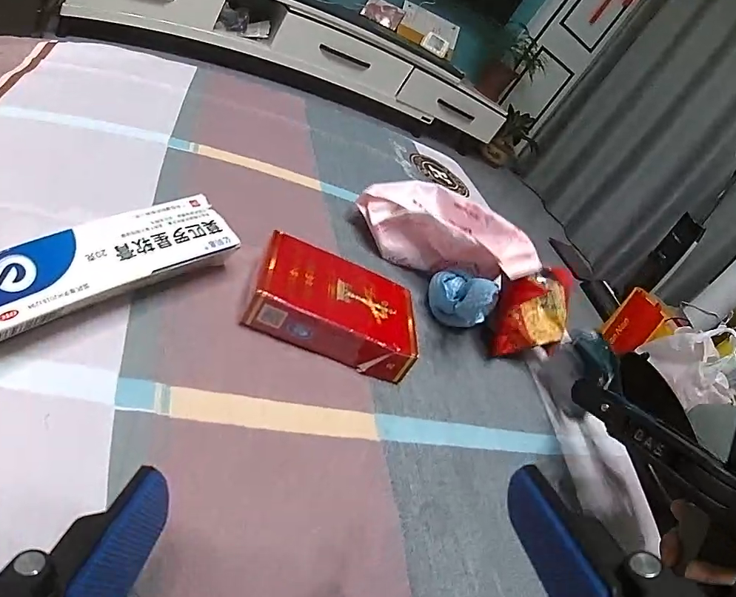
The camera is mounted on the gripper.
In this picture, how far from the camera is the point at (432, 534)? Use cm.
about 18.8 cm

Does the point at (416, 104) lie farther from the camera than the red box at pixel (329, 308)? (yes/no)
yes

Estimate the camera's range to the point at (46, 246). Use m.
about 0.156 m

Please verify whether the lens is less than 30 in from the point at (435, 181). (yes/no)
yes

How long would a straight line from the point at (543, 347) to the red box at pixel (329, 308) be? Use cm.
about 22.2 cm

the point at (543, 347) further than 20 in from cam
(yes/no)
no

